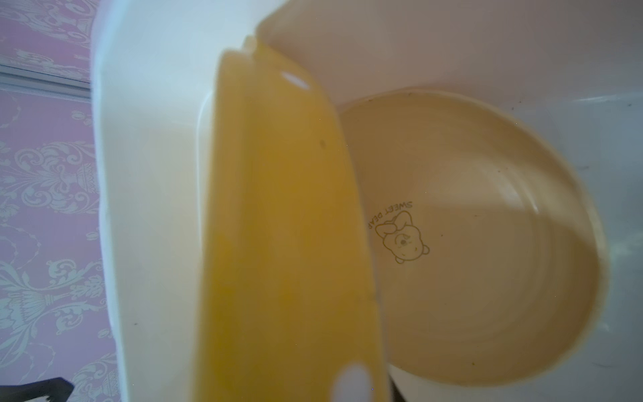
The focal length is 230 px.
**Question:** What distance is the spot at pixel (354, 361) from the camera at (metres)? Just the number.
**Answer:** 0.123

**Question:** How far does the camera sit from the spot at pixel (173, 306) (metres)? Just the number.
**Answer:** 0.151

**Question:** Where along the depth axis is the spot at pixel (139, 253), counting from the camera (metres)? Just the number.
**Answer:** 0.139

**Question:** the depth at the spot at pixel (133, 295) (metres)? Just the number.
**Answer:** 0.139

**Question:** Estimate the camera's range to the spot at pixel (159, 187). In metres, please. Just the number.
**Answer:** 0.140

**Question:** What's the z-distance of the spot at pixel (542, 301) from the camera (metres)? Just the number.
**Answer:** 0.137

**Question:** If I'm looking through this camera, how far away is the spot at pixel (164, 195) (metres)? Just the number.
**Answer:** 0.143

